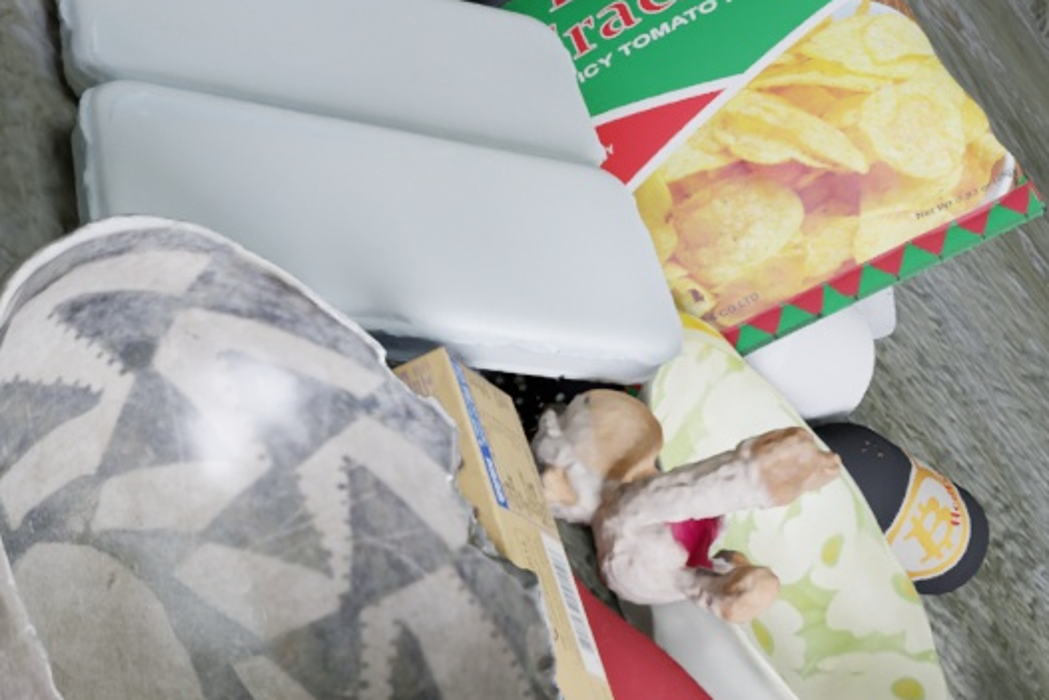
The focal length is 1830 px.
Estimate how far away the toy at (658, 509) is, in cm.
60.6
